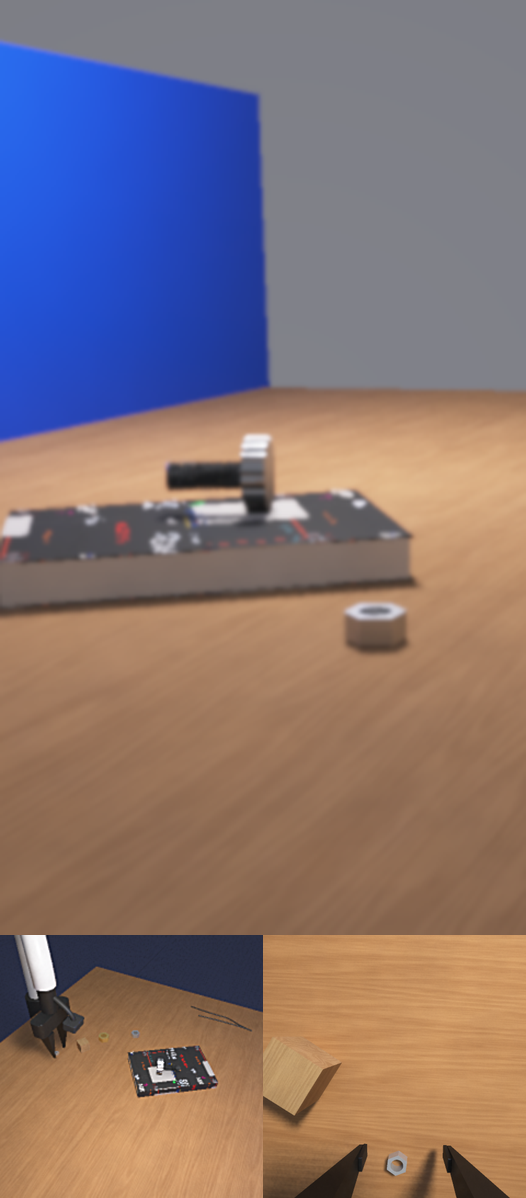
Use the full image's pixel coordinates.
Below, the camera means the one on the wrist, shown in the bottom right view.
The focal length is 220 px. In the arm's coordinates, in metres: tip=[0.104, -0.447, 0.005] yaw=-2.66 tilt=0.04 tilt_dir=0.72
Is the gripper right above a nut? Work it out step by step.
Nut: at (394, 1167)
Spot straight below the gripper: (406, 1137)
Gap right in the image ≈ -0.008 m
Gap up in the image ≈ -0.021 m
Image right, in the arm's axes = (cos(yaw), sin(yaw)) = (cos(-2.66), sin(-2.66)) = (-0.886, -0.463)
Image up, in the arm's axes = (-sin(yaw), cos(yaw)) = (0.463, -0.886)
Move = gap right × image right + gap up × image up = -0.008 × (-0.886, -0.463) + (-0.021) × (0.463, -0.886) = (-0.003, 0.022) m
Target = tip + move = (0.104, -0.447) + (-0.003, 0.022) = (0.101, -0.425) m
Distance to move = √((-0.003)² + 0.022²) = 0.022 m
Lined up (within 0.02 m)? 0.022 ≥ 0.02, so no
